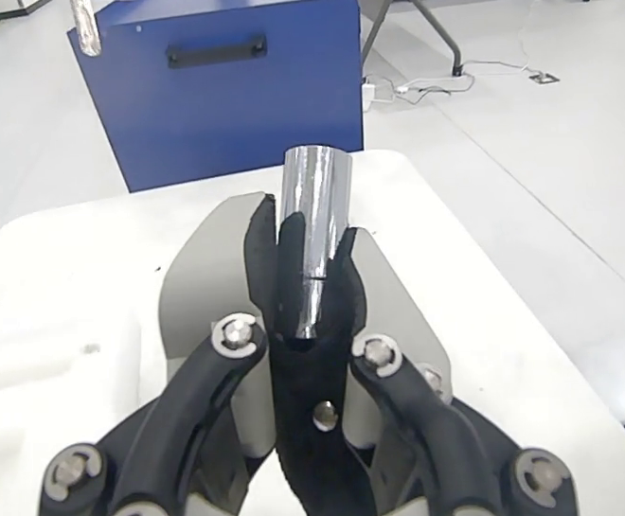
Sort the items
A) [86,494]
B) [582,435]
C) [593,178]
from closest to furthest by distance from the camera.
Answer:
[86,494] → [582,435] → [593,178]

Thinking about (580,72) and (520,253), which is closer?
(520,253)

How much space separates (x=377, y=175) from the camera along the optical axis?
64.3cm

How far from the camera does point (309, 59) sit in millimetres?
645

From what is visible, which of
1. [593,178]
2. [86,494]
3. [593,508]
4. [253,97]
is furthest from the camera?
[593,178]

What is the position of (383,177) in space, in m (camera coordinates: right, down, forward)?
(0.101, -0.114, 0.641)

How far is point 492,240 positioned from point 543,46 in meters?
2.024

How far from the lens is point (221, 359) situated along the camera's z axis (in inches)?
3.28

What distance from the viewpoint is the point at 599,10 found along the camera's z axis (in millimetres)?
3271

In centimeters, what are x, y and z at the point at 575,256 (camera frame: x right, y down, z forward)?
(79.6, -0.5, 136.1)

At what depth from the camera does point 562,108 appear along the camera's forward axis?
2.117 metres

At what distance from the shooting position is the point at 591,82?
2.308m

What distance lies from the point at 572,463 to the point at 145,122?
67.4 centimetres

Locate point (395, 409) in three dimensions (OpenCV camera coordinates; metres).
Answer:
(0.015, 0.027, 0.081)

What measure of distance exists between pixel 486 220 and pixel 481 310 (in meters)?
1.199

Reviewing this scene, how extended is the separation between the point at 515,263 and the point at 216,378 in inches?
56.12

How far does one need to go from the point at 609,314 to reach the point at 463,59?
6.797 ft

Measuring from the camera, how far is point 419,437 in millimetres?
76

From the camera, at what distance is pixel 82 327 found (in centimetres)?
42.6

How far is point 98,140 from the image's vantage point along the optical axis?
89.82 inches

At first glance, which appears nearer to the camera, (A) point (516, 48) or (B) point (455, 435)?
(B) point (455, 435)

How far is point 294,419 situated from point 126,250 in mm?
513
